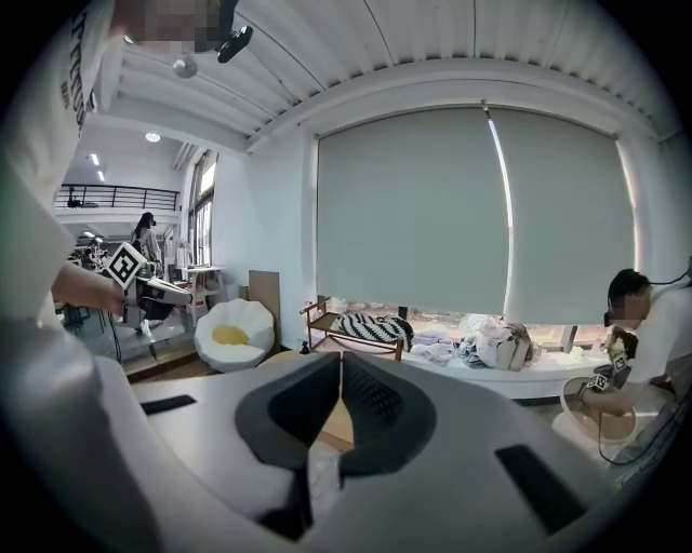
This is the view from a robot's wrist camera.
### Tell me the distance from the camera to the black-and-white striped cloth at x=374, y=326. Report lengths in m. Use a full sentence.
The camera is separated from the black-and-white striped cloth at x=374, y=326 by 0.95m.

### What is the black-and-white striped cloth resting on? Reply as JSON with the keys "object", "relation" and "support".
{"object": "black-and-white striped cloth", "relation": "on", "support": "wooden-framed piece of furniture"}

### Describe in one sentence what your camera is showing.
A fisheye view past dark gripper jaws shows a bright white room with large grey window blinds, a white petal-shaped seat with a yellow centre, a striped cloth on a wooden frame, and people holding devices with square black-and-white markers.

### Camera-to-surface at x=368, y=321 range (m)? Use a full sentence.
The range from the camera to the surface at x=368, y=321 is 1.16m.

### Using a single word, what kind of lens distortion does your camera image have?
Fisheye

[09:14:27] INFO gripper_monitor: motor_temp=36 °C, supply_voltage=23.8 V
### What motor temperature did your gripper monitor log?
36 °C

